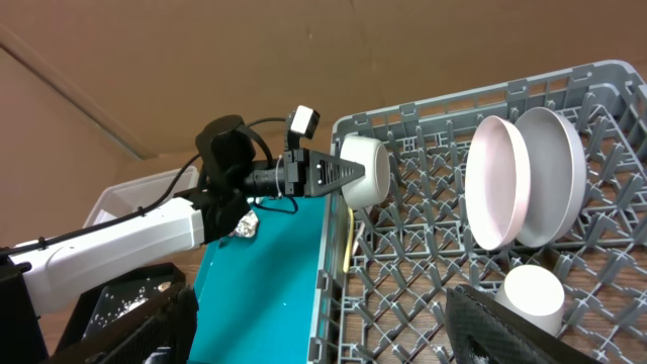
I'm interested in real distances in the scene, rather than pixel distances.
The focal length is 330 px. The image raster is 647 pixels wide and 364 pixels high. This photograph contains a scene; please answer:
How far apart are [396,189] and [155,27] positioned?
0.611 m

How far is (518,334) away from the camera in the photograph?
0.063 m

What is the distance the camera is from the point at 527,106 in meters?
0.588

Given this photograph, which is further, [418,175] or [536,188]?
[418,175]

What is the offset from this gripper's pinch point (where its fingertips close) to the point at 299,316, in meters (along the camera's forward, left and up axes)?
(0.471, 0.036, -0.201)

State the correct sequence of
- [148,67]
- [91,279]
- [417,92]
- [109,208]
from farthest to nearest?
[109,208] > [148,67] > [417,92] > [91,279]

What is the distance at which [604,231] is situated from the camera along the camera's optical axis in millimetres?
455

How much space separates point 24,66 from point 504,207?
1176mm

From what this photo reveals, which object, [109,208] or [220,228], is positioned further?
[109,208]

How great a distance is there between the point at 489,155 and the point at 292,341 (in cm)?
43.3

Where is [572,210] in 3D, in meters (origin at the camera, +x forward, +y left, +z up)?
(0.356, -0.276, -0.033)

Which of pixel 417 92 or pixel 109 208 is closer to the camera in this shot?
pixel 417 92

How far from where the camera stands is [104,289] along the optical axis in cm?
78.9

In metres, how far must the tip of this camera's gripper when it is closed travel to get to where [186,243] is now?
0.357

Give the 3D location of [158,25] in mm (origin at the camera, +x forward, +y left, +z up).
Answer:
(694, 346, 330)

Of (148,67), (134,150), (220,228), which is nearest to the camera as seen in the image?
(220,228)

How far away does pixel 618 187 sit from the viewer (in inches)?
18.83

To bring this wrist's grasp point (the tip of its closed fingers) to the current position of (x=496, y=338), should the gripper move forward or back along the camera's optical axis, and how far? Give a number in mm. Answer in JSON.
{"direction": "back", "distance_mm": 26}

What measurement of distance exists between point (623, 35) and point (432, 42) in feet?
1.045

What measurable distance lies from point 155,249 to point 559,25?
729 millimetres

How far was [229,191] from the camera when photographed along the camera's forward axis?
0.454m

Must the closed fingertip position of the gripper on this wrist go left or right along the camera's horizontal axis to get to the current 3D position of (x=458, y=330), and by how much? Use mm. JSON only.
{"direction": "right", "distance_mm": 37}

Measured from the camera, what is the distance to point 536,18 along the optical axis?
0.565m

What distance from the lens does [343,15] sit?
0.614 m

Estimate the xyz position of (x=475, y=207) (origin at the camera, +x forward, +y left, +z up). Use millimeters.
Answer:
(497, -236, -42)

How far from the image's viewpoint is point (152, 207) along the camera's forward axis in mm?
405

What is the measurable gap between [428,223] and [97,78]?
2.938ft
